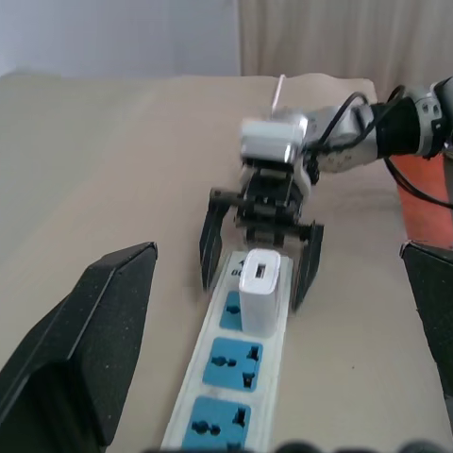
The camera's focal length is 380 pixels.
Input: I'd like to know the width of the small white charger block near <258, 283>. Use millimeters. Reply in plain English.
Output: It's about 25 mm across.
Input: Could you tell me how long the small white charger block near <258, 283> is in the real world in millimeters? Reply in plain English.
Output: I make the small white charger block near <258, 283> about 64 mm.
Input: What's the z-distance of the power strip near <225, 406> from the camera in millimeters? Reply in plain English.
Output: Maybe 238 mm.
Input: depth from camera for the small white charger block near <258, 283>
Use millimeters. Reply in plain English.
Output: Roughly 251 mm.
